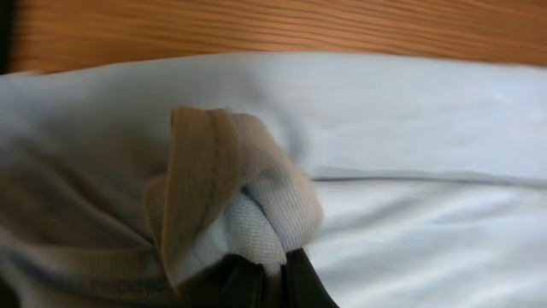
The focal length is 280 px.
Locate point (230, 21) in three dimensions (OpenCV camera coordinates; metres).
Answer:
(-0.027, -0.079, 0.165)

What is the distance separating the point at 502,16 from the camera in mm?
189

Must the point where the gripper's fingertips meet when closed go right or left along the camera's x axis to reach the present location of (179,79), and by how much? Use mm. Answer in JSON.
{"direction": "left", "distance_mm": 55}

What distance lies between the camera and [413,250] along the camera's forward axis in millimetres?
207

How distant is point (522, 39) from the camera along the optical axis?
0.193 metres

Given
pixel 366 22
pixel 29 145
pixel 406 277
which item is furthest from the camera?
pixel 406 277

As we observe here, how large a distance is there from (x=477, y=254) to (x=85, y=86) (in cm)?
29.0

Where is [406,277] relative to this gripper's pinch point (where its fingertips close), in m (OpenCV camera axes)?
(0.098, 0.057, 0.107)

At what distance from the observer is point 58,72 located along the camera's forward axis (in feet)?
0.510

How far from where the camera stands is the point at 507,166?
21.0cm

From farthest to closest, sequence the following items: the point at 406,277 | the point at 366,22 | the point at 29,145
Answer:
the point at 406,277
the point at 366,22
the point at 29,145

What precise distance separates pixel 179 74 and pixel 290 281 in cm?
13.7

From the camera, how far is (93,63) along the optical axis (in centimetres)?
15.7

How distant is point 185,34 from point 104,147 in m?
0.079

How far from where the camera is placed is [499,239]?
211 mm

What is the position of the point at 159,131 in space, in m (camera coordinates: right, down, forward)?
(-0.066, -0.013, 0.159)

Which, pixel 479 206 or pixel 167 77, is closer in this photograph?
pixel 167 77

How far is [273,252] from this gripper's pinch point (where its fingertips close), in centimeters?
1.5

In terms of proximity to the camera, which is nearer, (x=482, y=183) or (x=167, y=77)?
(x=167, y=77)

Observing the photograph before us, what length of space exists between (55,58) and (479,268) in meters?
0.315

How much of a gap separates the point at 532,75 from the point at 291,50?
0.177 meters

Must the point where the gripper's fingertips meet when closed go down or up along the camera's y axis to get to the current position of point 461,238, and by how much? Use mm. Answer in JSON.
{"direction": "down", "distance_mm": 30}

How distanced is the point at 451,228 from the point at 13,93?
0.297 m

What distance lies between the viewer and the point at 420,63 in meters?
0.188

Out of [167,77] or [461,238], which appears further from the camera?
[461,238]

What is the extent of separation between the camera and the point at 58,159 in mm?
152

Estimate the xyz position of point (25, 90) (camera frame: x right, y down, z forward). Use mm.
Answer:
(-137, -35, 151)
